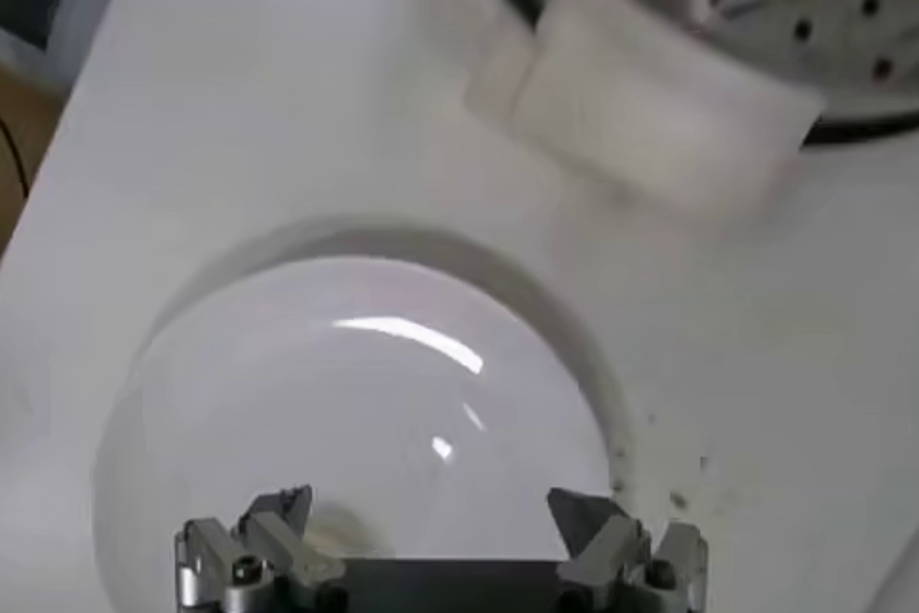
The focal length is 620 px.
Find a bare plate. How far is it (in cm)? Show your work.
Position in the image: (358, 400)
Endpoints: (95, 464), (578, 384)
Size in pixels = √((578 − 95)² + (464 − 384)²) = 490 px
Real size ≈ 28.8 cm
Distance = focal length × real size ÷ size in pixels = 620 × 28.8 ÷ 490 = 36.4 cm
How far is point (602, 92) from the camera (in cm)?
17.9
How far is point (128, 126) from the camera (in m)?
0.368
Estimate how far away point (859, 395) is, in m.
0.389
